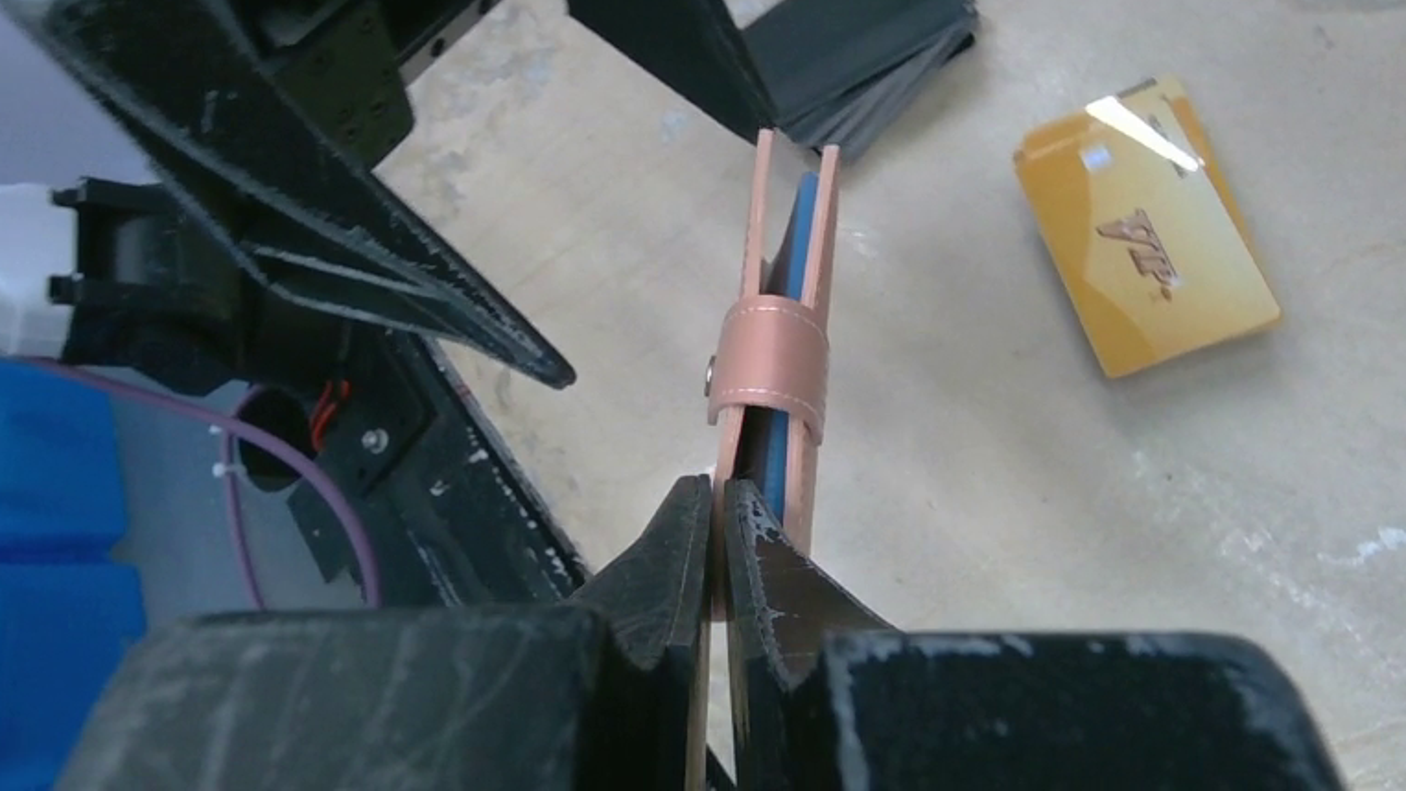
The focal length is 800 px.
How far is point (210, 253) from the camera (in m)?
0.39
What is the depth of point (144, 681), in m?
0.03
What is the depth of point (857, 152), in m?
0.35
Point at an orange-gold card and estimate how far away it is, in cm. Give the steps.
Pixel: (1115, 165)
Edges: (1089, 106), (1195, 349)
Apparent size = √((1195 - 1089)² + (349 - 106)²) = 265 px
True size ≈ 9.4 cm
Depth = focal length × true size / apparent size = 800 × 9.4 / 265 = 28.4 cm
